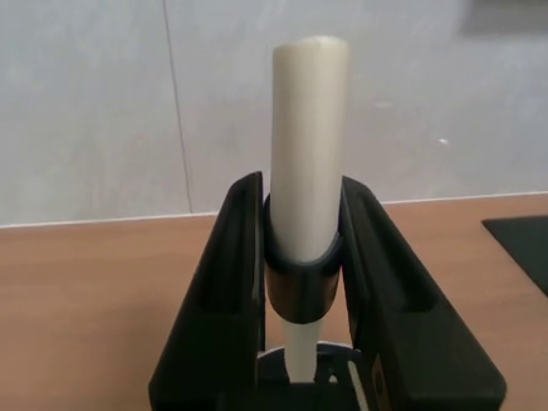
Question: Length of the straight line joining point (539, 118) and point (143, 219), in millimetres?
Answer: 753

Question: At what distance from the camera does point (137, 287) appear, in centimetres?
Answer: 57.6

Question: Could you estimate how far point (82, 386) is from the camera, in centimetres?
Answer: 44.7

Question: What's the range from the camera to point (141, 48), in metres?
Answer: 0.588

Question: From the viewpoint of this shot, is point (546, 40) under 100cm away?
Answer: Yes.

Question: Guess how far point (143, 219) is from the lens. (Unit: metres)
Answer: 0.714

